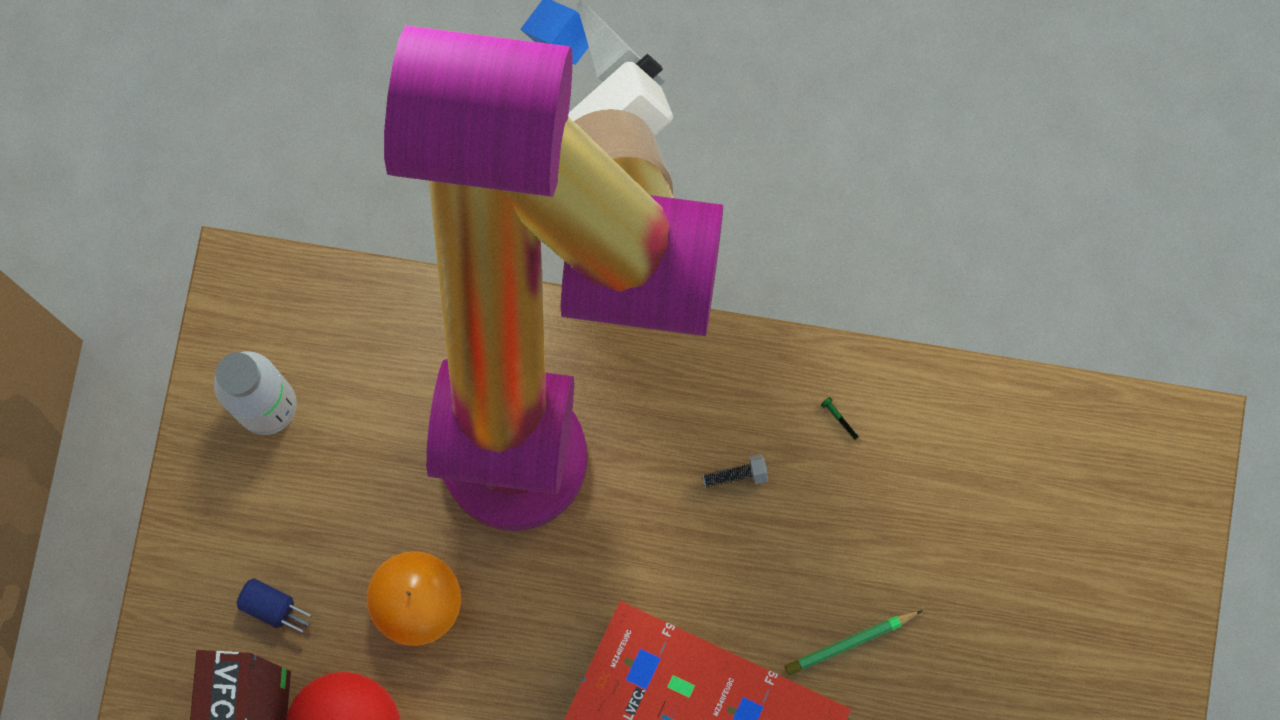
Which is farther out, the bolt near <839, 417> or the surface at <546, 260>? surface at <546, 260>
Which is farther out, the surface at <478, 58> or the pencil near <848, 643>? pencil near <848, 643>
Which is farther out, the surface at <1166, 80> or the bottle near <254, 392>? surface at <1166, 80>
Please report the distance between the lens and the surface at <444, 630>. Use feet. A rough figure will do. Leave out the unit. 6
Let me know the depth of the surface at <483, 417>. Use feet. A rough figure will do. Leave out the unit. 5
What is the distance between the camera and the surface at <745, 455>? Use feet. A rough figure will do. Leave out the unit. 6
